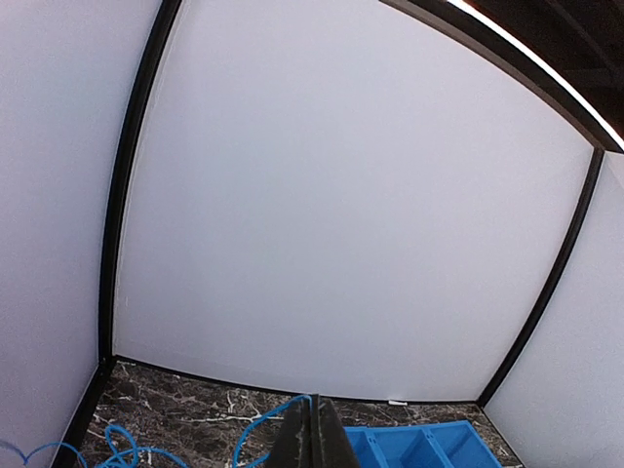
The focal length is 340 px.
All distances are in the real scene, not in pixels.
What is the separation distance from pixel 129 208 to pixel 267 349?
45.3 cm

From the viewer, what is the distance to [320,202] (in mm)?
680

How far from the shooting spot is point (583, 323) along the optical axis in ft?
2.340

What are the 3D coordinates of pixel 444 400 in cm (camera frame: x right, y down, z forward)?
(46.5, 54.6, 95.2)

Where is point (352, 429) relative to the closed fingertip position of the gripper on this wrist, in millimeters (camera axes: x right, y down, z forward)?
(93, 328, 488)

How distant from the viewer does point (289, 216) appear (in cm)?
68.0

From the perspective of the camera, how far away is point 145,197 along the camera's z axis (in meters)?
0.619

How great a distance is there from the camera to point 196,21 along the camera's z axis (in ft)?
1.719

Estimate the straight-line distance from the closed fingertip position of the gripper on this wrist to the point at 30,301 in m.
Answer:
0.437

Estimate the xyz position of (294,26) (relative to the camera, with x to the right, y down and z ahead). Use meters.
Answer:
(-0.017, -0.400, 0.557)

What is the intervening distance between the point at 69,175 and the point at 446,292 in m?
0.847

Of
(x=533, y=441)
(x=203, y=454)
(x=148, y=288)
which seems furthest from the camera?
(x=533, y=441)

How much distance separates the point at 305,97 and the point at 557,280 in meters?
0.932

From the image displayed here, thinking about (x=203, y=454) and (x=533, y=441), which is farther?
(x=533, y=441)

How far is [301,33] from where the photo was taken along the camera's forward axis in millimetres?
564

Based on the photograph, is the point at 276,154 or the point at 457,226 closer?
the point at 276,154

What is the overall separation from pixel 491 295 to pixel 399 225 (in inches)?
15.63

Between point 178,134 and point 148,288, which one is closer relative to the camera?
point 178,134

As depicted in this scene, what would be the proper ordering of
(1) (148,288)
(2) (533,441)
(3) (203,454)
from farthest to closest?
1. (2) (533,441)
2. (1) (148,288)
3. (3) (203,454)

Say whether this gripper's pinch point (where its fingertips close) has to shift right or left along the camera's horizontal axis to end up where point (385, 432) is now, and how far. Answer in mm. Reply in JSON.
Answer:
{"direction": "right", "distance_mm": 167}

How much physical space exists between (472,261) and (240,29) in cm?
76.2

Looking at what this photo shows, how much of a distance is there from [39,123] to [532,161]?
39.78 inches

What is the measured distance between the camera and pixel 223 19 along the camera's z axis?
0.532m

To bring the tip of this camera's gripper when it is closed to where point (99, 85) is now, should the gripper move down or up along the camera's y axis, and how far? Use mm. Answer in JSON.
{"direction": "up", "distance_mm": 272}

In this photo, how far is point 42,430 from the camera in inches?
14.00

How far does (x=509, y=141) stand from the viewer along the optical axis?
2.305 feet

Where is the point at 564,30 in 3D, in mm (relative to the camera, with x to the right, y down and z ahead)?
(2370, -1864, 1993)
